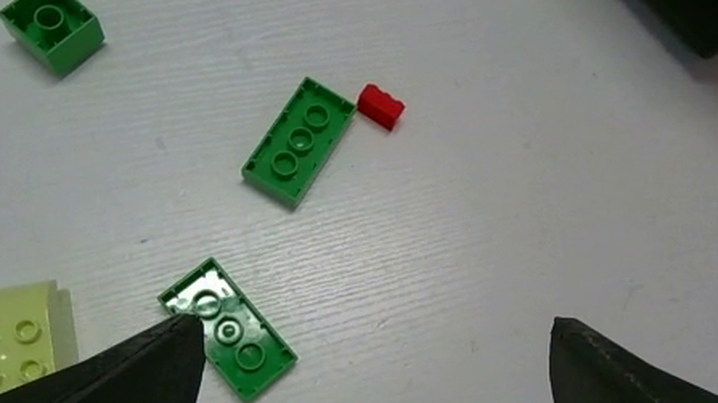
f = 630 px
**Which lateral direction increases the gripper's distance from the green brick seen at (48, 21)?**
right

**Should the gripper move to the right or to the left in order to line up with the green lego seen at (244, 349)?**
left

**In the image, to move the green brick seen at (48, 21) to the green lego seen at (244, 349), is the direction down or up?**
down

